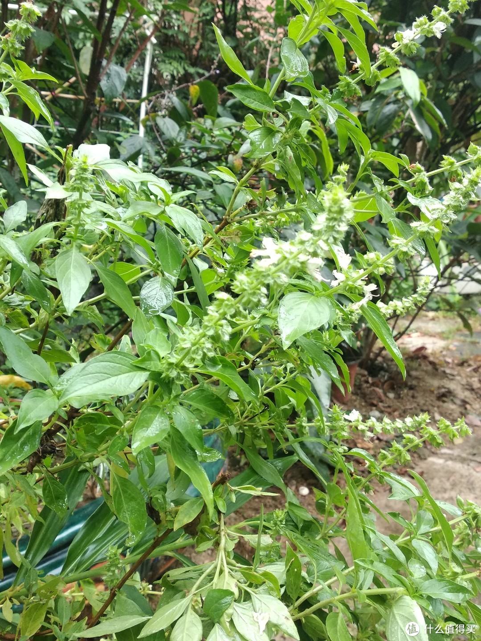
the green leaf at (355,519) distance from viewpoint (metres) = 0.419
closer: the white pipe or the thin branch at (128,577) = thin branch
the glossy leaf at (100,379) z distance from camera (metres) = 0.330
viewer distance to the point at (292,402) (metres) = 0.511
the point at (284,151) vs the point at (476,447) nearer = point at (284,151)
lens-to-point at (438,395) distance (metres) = 1.580
